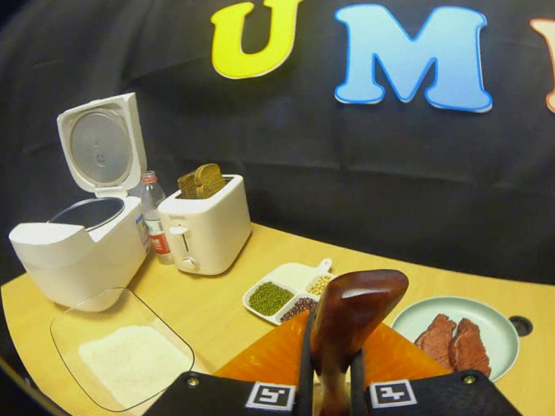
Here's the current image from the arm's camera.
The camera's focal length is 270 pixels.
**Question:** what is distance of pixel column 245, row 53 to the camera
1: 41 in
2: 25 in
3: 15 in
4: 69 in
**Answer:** 2

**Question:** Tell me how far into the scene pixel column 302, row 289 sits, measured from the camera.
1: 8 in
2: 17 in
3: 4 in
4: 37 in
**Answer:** 2

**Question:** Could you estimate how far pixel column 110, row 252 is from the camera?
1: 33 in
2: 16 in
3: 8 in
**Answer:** 2

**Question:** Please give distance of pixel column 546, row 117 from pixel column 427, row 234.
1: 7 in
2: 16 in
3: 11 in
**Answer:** 2

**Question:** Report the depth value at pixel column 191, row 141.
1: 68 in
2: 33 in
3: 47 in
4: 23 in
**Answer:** 2

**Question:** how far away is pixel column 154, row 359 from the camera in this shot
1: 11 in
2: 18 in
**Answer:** 1

